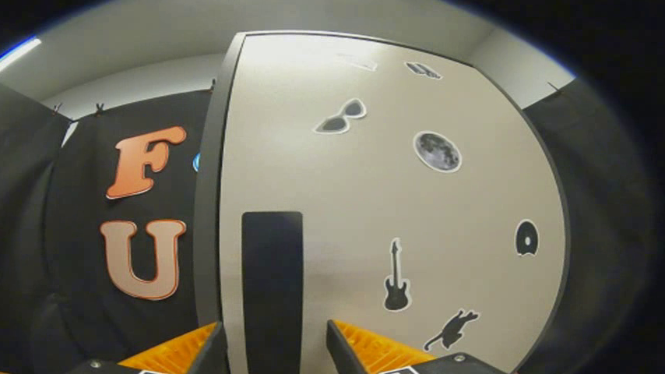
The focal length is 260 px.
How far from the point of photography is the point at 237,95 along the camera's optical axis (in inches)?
5.66

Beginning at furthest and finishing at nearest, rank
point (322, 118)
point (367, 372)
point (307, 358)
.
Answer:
point (322, 118), point (307, 358), point (367, 372)

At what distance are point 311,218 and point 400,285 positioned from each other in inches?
2.59

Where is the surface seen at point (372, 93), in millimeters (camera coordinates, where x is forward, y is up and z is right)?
(166, 74, 31)

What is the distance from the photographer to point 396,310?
0.419ft

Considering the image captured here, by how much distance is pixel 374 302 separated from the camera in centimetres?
12.7

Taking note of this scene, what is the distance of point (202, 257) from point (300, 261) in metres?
0.052

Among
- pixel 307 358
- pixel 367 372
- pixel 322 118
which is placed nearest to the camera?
pixel 367 372

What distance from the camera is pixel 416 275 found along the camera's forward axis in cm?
13.5

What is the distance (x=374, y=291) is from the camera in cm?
12.9

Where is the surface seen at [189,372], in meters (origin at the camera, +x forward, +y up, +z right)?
(0.056, -0.073, -0.047)

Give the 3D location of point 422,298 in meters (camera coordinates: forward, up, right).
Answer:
(0.132, -0.068, 0.057)

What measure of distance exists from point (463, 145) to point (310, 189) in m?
0.119

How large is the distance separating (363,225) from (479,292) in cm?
10.0

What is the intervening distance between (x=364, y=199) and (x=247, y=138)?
0.245 feet

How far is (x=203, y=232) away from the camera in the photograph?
11.8 centimetres

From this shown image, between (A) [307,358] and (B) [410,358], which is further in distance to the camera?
(A) [307,358]

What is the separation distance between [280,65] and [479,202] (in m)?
0.165

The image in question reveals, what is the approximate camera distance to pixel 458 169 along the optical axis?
161 millimetres

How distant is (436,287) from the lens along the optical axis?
13.6cm

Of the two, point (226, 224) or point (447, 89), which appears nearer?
point (226, 224)

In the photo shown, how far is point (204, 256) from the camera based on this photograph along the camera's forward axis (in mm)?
116

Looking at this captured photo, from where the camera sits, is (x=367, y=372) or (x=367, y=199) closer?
(x=367, y=372)
